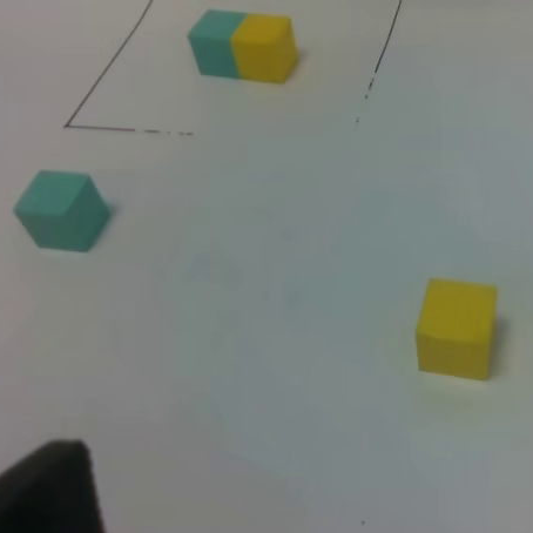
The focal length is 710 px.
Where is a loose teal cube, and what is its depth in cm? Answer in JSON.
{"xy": [61, 210], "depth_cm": 47.2}
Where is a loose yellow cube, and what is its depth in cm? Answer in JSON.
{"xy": [456, 328], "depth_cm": 38.5}
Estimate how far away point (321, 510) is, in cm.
36.7
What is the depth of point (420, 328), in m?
0.388
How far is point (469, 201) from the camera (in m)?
0.495
